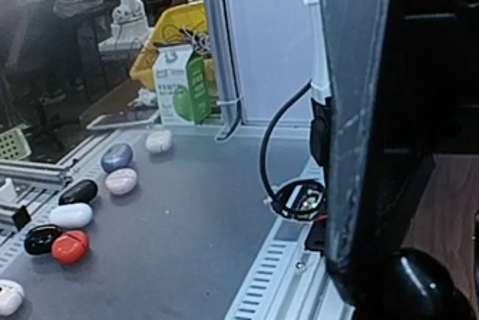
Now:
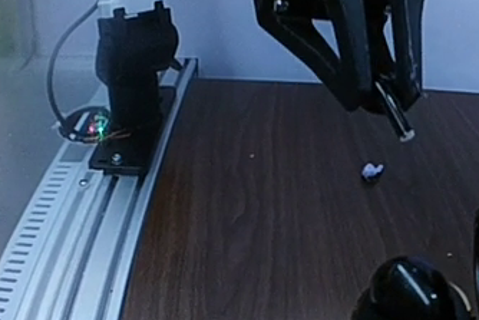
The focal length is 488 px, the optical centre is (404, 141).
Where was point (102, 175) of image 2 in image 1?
[319, 257]
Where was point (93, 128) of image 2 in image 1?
[307, 204]
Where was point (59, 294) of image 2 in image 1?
out of view
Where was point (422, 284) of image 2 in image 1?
on the gripper
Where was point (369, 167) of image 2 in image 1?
out of view
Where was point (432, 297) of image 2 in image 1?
on the gripper
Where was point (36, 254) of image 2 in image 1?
out of view
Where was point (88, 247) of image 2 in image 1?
out of view
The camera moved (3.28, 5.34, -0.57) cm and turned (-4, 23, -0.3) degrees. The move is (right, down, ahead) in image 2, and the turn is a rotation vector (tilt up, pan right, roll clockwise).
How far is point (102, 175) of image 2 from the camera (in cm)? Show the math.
Match in image 1: (319, 257)
Lens distortion: too large to triangulate
Estimated depth ≈ 44.0 cm
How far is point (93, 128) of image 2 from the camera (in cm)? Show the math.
Match in image 1: (307, 204)
Lens distortion: too large to triangulate
Estimated depth ≈ 50.4 cm
